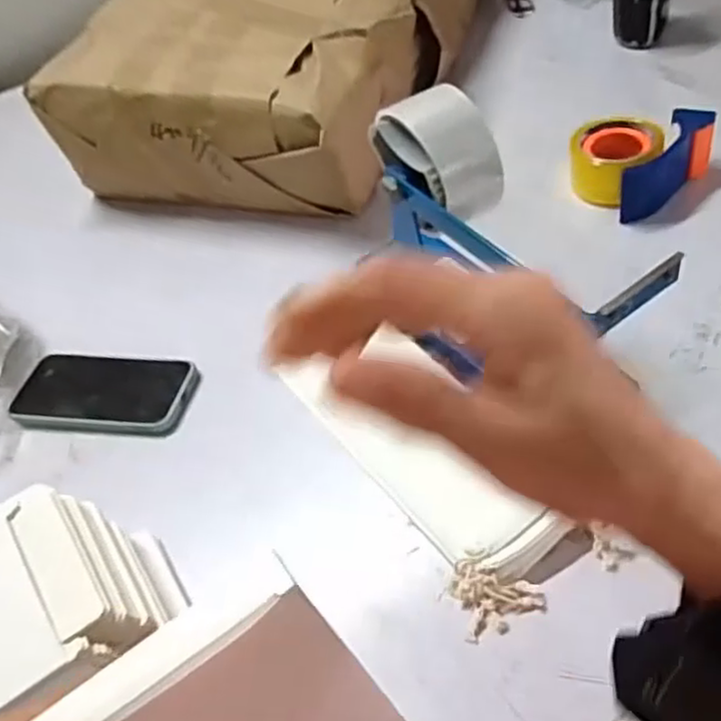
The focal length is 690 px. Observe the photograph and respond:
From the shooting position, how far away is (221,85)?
0.716 meters

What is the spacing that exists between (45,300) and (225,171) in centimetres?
26.9

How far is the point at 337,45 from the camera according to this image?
0.751m

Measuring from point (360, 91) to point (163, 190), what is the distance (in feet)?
0.812

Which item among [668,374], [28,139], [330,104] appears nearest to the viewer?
[668,374]

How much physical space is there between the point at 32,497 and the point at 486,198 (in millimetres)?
367

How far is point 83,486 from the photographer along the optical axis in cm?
62.7

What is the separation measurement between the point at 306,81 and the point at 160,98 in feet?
0.467

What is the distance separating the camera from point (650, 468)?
0.634 ft

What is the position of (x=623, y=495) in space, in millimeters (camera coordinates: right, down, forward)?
(78, 40, 191)

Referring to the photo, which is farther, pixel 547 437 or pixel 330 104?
pixel 330 104

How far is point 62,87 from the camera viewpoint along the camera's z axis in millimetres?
793

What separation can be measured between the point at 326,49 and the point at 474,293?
0.630 metres

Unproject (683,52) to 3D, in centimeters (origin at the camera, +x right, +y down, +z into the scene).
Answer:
(43.2, -40.7, 89.0)

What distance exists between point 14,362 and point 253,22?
0.426 meters

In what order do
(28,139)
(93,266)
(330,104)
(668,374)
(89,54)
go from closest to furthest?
(668,374), (330,104), (89,54), (93,266), (28,139)

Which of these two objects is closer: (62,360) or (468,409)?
(468,409)

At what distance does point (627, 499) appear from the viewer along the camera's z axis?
0.191 m

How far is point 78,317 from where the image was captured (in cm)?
85.1

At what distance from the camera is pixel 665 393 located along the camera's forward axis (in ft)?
1.761

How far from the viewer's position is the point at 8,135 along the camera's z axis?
1.117 metres

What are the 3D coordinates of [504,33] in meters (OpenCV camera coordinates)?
(0.215, -0.461, 1.006)
